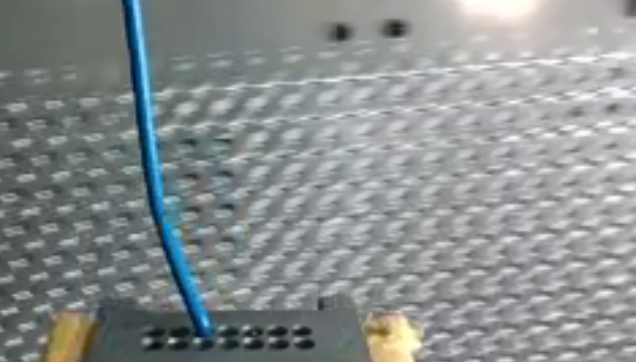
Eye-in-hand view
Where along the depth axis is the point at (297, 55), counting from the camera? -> 45.5 centimeters.
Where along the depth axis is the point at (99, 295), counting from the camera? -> 47.0 centimeters.
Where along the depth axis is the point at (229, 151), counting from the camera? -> 46.3 centimeters.
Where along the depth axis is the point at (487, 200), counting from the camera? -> 49.7 centimeters.
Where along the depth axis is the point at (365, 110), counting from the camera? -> 46.9 centimeters.
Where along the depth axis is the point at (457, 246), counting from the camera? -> 50.0 centimeters.
